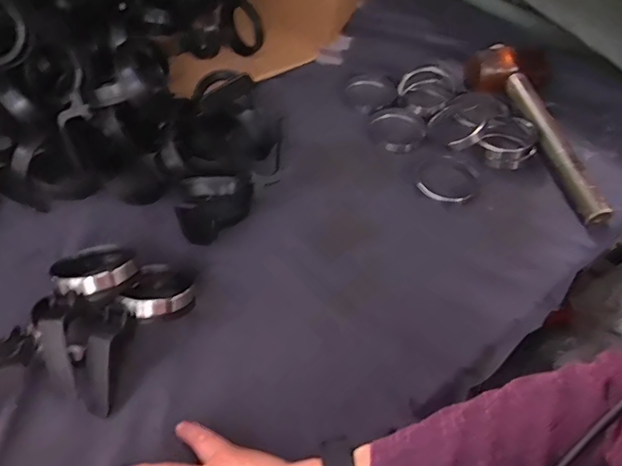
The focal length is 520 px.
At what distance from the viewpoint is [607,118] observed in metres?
0.661

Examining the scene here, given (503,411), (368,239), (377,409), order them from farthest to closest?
(368,239), (377,409), (503,411)

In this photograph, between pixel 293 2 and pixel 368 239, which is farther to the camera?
pixel 293 2

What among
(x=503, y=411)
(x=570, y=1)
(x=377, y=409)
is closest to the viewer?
(x=503, y=411)

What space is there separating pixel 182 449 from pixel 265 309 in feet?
0.446

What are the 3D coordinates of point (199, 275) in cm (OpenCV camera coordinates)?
(-10.7, 4.1, 49.9)

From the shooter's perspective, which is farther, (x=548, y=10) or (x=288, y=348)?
(x=548, y=10)

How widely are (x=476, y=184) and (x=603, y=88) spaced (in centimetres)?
28.6

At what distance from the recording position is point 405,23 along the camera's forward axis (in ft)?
2.584

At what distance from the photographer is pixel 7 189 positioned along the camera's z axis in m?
0.551

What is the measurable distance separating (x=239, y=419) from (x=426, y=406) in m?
0.154

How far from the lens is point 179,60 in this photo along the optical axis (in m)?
0.696

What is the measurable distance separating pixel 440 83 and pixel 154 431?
21.01 inches

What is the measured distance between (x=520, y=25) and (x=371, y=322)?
0.637 meters

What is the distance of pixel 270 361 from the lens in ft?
1.464

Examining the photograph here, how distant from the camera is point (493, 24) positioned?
35.45 inches

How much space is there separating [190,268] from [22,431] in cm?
18.8

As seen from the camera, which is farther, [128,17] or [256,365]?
[128,17]

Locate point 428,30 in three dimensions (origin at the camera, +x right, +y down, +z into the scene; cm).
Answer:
(17.9, -30.9, 78.5)

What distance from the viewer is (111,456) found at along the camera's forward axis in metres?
0.395

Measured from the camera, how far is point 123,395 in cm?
42.1

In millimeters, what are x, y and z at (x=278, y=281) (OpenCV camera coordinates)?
(-31, 46, 494)

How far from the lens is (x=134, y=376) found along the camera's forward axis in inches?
16.87
